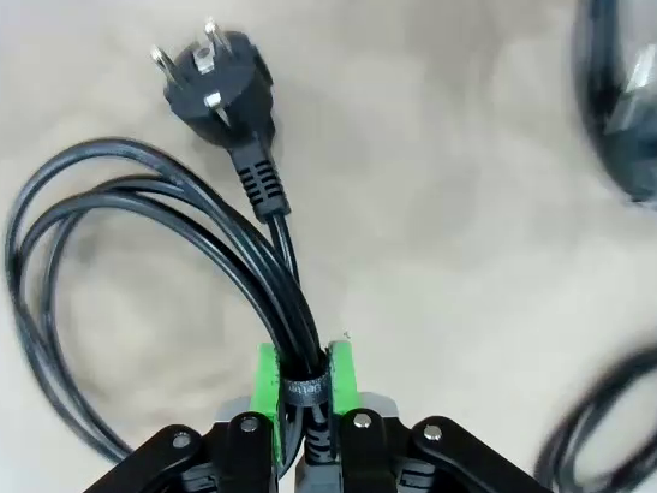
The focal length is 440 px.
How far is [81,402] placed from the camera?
0.193m

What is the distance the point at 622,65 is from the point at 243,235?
21.9 cm

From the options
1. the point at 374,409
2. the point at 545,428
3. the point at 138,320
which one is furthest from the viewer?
the point at 545,428

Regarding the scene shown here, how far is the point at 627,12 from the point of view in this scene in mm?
180

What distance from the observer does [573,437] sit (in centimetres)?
23.3

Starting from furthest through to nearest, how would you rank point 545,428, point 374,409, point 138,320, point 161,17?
point 545,428, point 138,320, point 161,17, point 374,409

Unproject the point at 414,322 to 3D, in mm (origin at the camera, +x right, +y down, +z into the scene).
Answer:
(42, 37, 208)

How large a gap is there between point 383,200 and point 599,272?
138 millimetres

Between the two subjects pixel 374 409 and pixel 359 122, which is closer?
pixel 374 409

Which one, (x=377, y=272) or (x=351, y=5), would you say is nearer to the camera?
(x=351, y=5)

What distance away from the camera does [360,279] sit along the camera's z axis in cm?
19.9

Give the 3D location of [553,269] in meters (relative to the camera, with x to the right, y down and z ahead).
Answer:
(0.120, 0.012, 0.212)

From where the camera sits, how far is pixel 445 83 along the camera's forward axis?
0.180m

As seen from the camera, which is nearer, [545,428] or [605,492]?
[545,428]

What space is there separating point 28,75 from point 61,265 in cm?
9.1

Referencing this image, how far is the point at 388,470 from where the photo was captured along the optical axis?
0.087m

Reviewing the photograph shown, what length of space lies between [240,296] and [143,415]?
0.088 meters

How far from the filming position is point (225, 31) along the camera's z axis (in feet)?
0.533

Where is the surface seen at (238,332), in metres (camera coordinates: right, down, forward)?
(-0.042, 0.040, 0.198)

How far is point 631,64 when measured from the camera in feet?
0.616

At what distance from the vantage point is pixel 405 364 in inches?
8.41

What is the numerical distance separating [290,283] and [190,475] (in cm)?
6.9

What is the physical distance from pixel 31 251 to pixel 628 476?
1.438 ft
